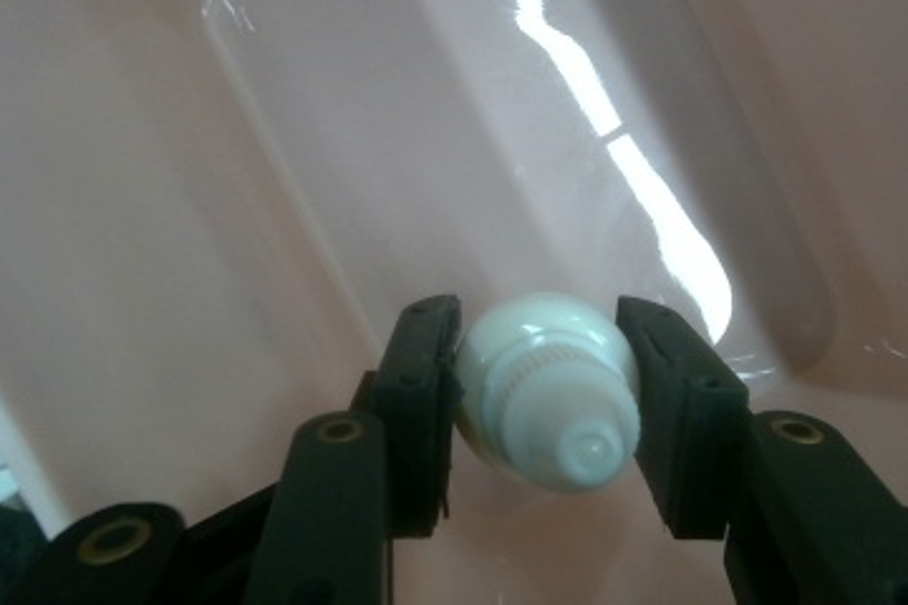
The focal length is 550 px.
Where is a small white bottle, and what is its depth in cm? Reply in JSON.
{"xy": [548, 389], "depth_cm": 7.5}
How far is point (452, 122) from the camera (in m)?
0.181
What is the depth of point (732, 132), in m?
0.177
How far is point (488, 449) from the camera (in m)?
0.083
